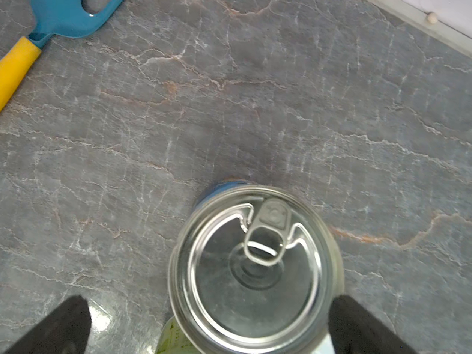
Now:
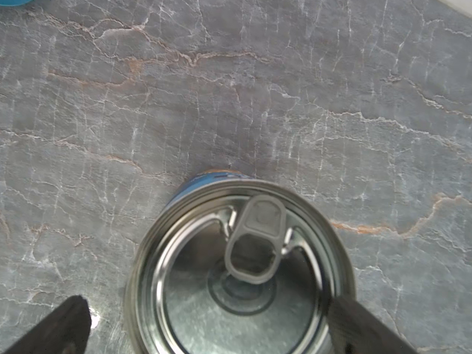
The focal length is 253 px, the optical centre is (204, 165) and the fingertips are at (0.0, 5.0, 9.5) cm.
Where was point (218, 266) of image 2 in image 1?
[238, 250]
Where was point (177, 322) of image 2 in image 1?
[205, 291]
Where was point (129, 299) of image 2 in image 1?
[171, 271]
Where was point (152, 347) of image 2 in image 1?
[186, 308]
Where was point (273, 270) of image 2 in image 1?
[280, 256]
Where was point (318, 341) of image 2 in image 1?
[313, 314]
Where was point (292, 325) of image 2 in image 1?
[294, 300]
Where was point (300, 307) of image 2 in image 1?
[300, 287]
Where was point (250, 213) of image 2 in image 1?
[264, 211]
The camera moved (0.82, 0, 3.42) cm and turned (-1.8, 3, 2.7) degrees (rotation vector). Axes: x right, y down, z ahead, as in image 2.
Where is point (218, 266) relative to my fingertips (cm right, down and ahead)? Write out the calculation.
Same point in image 1: (238, 250)
Lens distortion: small
With the camera's turn undone = (238, 250) rotated by (1.8, -3, -2.7) degrees = (228, 239)
Parallax in y = 239 - 266 = -27 px
Pixels from centre = 239 - 165 = 74 px
Depth = (focal length * move down - pixels from centre * move ahead) / parallax = (253 * 0 - 74 * 3.42) / (-27) = (0 - 253.08) / (-27) = -253.08 / (-27) = 9.4 cm
Right of the camera: about 0.5 cm
Down from the camera: about 3.5 cm
From the fingertips = (right, down, depth) - fingertips = (0.5, 3.5, 9.4) - (0.0, 5.0, 9.5) = (0.5, -1.5, -0.1) cm
Between the fingers? maybe
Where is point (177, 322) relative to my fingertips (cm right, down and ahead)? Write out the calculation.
Same point in image 1: (205, 291)
Lens distortion: small
With the camera's turn undone = (205, 291) rotated by (1.8, -3, -2.7) degrees = (197, 281)
Parallax in y = 281 - 322 = -41 px
Pixels from centre = 281 - 165 = 116 px
Depth = (focal length * move down - pixels from centre * move ahead) / parallax = (253 * 0 - 116 * 3.42) / (-41) = (0 - 396.72) / (-41) = -396.72 / (-41) = 9.7 cm
Right of the camera: about -1.0 cm
Down from the camera: about 5.6 cm
From the fingertips = (right, down, depth) - fingertips = (-1.0, 5.6, 9.7) - (0.0, 5.0, 9.5) = (-1.0, 0.6, 0.2) cm
Between the fingers? yes
